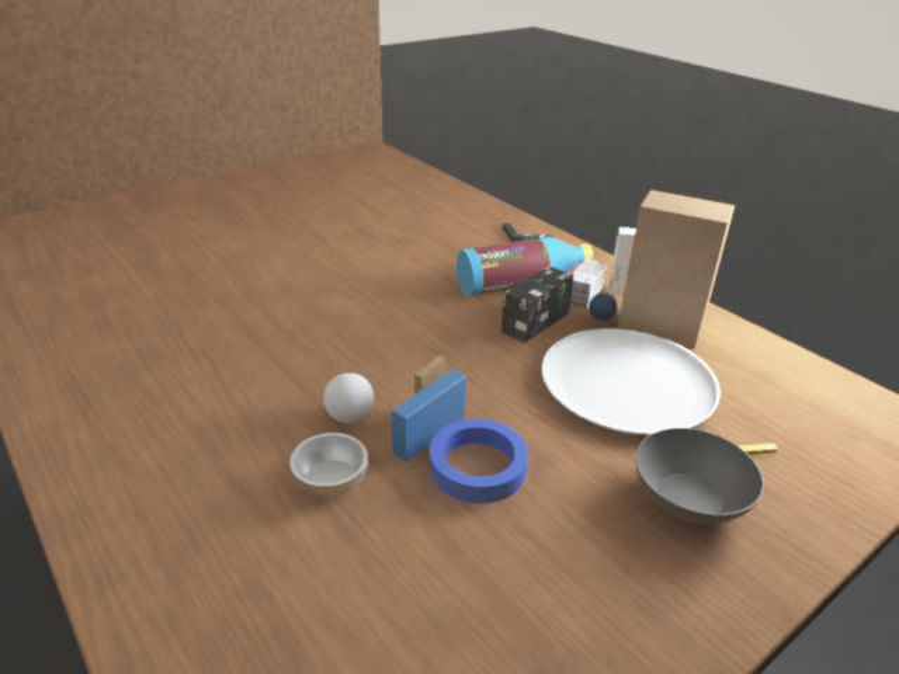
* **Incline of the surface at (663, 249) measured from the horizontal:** 90 degrees
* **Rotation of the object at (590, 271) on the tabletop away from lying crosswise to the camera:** 63 degrees
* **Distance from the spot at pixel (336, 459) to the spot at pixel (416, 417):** 9.9 cm
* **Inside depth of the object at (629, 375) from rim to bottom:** 1.4 cm
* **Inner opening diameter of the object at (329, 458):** 7.0 cm
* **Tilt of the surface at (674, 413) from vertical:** 89 degrees
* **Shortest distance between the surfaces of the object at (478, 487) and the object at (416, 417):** 1.0 cm
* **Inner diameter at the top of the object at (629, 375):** 21.0 cm
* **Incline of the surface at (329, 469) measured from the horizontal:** 0 degrees
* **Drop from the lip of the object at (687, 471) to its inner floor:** 3.9 cm
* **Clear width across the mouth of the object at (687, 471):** 12.0 cm
